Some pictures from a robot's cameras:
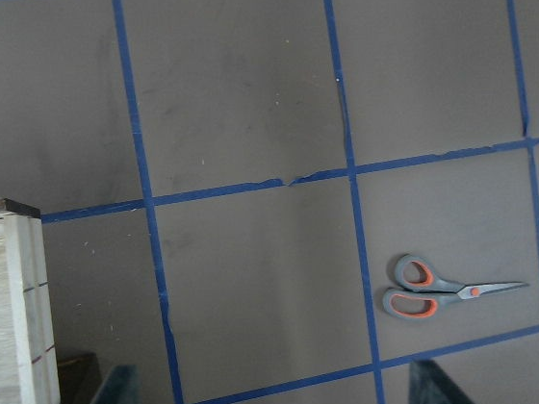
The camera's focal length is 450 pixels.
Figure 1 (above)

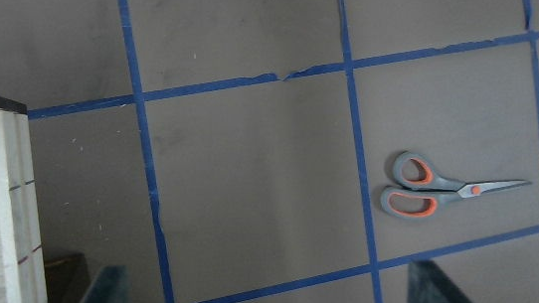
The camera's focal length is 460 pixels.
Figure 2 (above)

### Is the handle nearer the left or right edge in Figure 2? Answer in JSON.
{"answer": "right"}

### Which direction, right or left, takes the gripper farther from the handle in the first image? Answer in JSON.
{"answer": "left"}

